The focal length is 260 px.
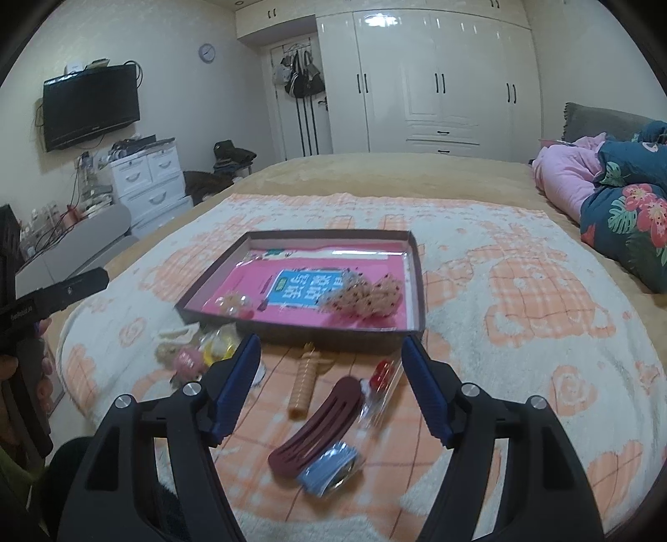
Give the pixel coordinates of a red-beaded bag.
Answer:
(382, 388)

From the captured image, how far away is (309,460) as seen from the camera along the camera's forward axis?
15.6 cm

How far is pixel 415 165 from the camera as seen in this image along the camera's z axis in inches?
43.90

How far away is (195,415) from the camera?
62 millimetres

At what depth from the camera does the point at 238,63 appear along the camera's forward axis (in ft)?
6.974

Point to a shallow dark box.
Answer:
[417,288]

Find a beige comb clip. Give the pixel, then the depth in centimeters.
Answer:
(304, 384), 21.8 centimeters

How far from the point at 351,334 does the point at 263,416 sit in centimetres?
11.5

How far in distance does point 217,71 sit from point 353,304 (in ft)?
9.760

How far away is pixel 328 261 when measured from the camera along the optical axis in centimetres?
41.9

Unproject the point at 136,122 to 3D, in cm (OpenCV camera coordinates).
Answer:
(-146.6, -114.3, 123.7)

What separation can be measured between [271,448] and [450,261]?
354mm

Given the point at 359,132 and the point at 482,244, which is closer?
the point at 482,244

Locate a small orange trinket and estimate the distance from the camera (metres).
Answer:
[234, 304], 0.306 metres

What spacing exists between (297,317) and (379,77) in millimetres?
2705

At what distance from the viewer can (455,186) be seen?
765 mm

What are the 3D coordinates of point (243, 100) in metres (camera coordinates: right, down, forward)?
(-1.047, -2.073, 2.401)

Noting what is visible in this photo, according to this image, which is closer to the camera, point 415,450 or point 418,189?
point 415,450

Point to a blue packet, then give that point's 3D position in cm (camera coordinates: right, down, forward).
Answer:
[332,469], at (0.1, 12.7, 13.2)

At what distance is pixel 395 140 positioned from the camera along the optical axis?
2347mm

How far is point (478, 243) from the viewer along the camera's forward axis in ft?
1.352

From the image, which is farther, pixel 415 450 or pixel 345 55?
pixel 345 55
